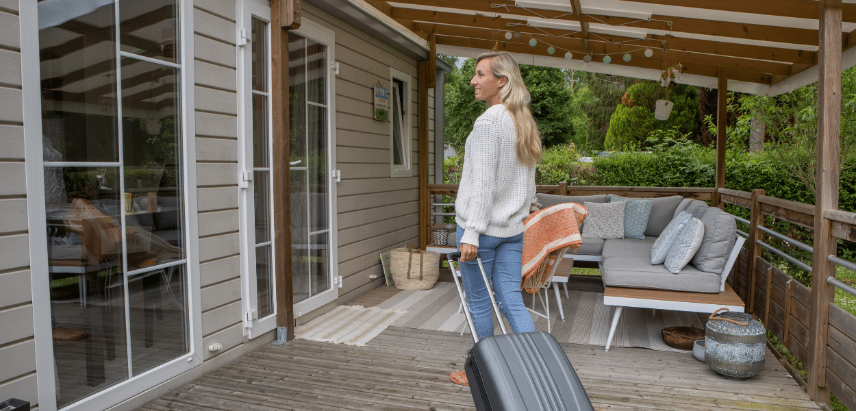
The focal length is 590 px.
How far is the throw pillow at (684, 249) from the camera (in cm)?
388.7
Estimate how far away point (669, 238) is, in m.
4.184
